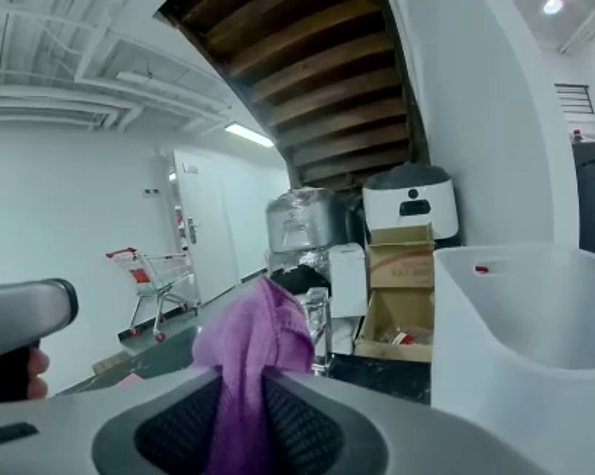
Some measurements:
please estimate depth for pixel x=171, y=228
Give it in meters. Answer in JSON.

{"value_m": 2.309}

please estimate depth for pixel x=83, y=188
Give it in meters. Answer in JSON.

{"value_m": 1.426}

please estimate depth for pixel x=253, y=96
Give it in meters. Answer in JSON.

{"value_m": 1.675}

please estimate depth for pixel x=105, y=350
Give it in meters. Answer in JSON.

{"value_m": 1.386}

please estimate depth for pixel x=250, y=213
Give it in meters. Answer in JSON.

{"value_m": 3.791}

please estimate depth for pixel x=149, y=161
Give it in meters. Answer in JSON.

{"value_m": 2.112}

